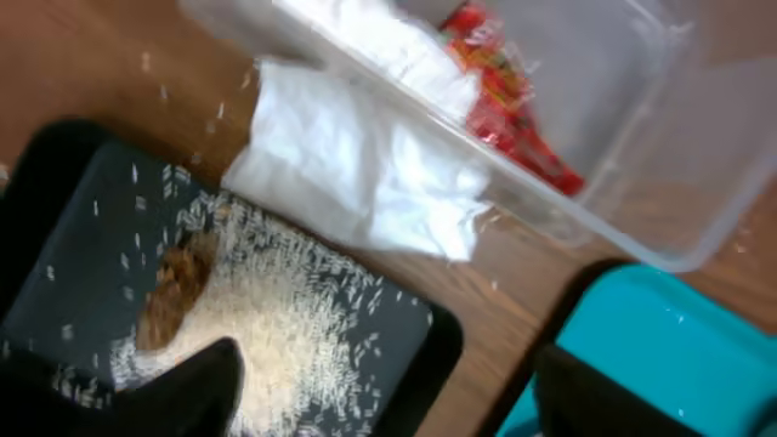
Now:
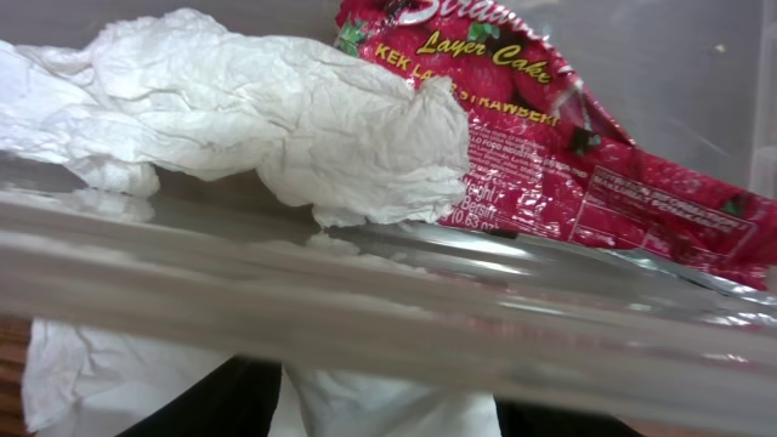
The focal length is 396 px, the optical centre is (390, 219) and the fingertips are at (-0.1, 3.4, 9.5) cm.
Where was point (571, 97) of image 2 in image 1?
[522, 103]
